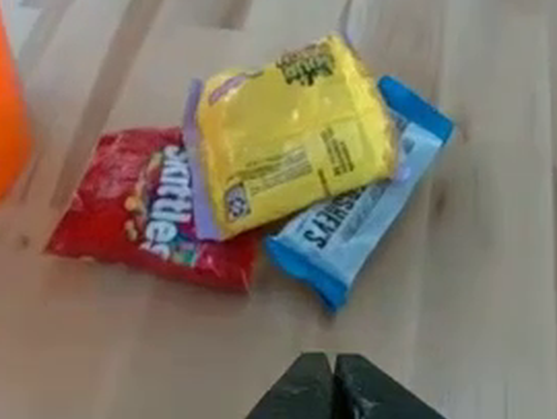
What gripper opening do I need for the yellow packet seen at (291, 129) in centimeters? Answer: It's about 7.2 cm across.
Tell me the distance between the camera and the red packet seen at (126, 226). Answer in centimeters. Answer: Roughly 23.0 cm from the viewpoint.
